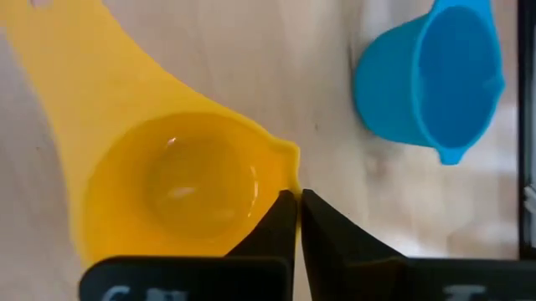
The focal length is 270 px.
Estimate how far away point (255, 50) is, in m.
0.155
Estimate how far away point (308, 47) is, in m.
0.170
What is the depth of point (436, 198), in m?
0.241
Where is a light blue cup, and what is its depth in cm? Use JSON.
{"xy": [429, 84], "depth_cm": 19.7}
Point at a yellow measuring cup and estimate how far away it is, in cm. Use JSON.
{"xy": [179, 170], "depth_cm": 13.6}
